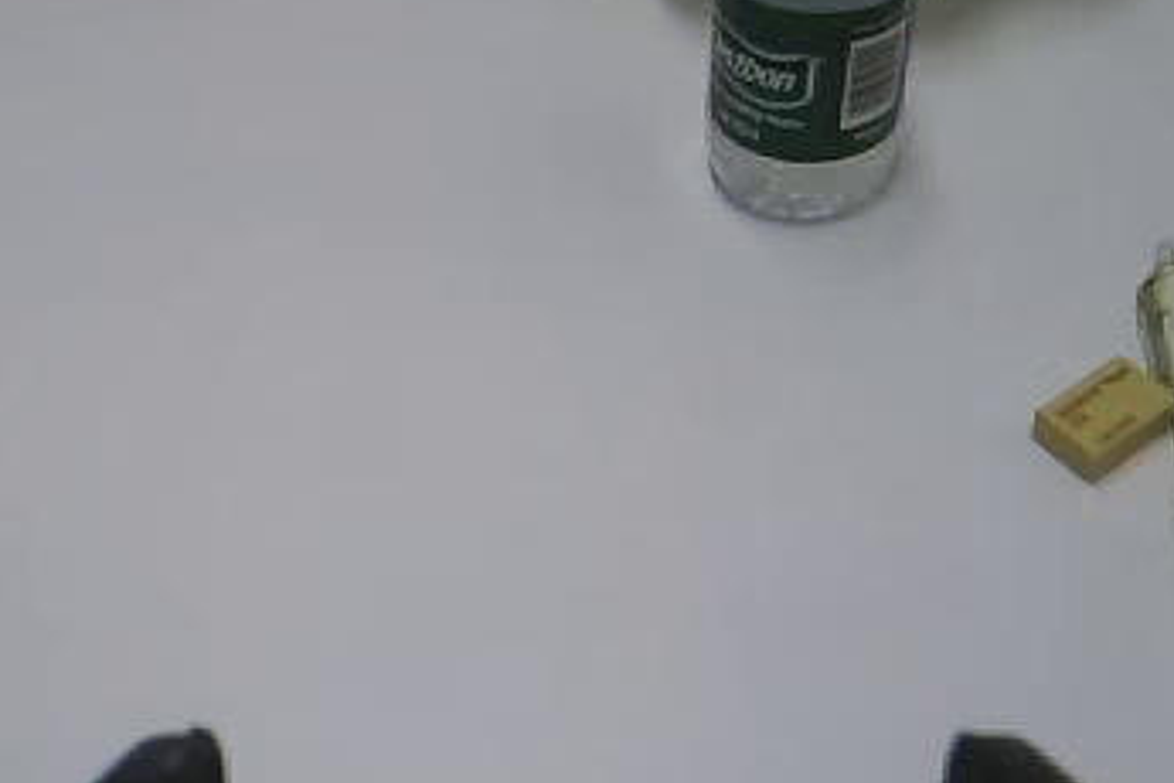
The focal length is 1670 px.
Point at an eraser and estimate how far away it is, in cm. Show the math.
Position in the image: (1117, 406)
Endpoints: (1079, 384), (1131, 455)
Span in the image = √((1131 - 1079)² + (455 - 384)²) = 88 px
Physical span ≈ 2.3 cm
Depth = focal length · physical span / span in the image = 1670 · 2.3 / 88 = 43.6 cm
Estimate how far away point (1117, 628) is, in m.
0.406
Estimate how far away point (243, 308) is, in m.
0.492
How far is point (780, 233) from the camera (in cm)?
50.3
